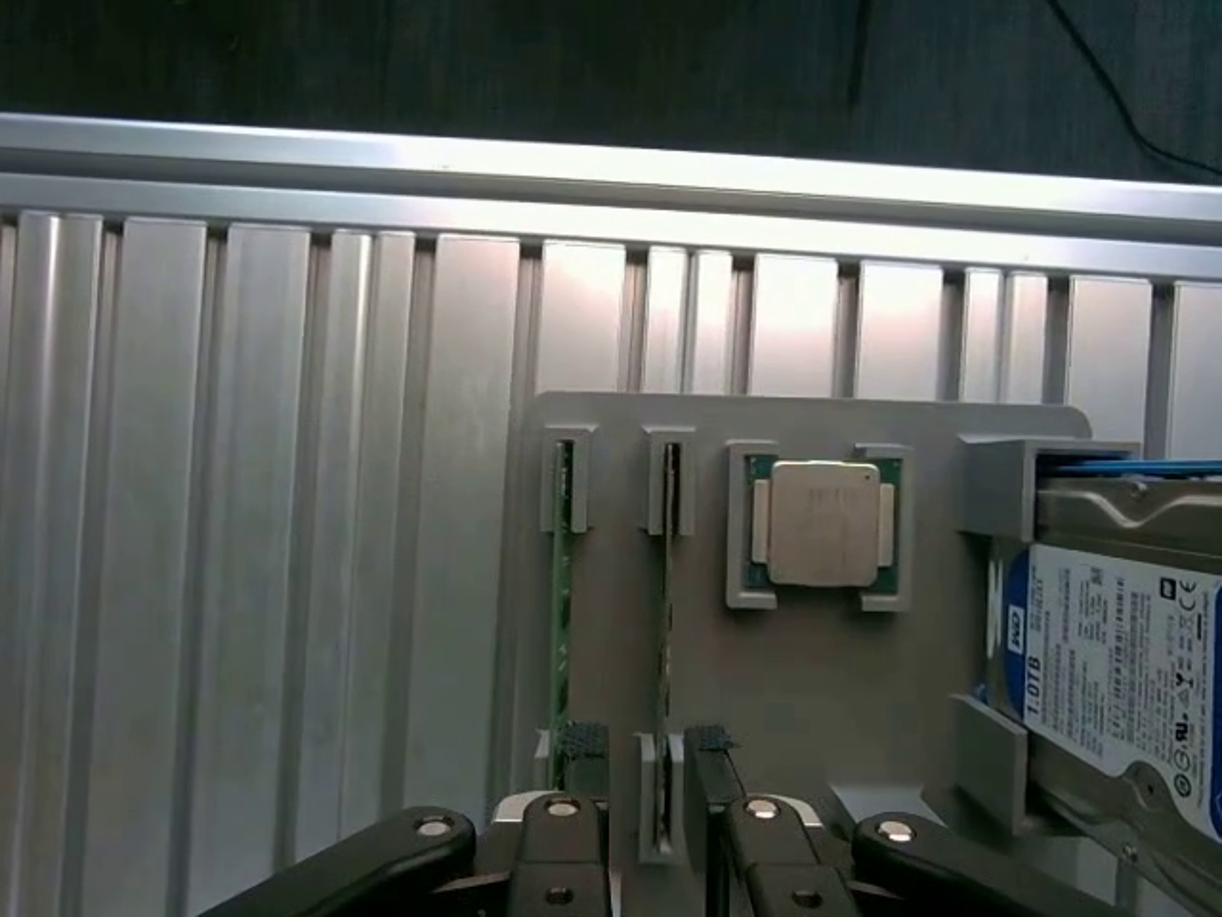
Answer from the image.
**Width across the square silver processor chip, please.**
Best guess: 1.5 inches.

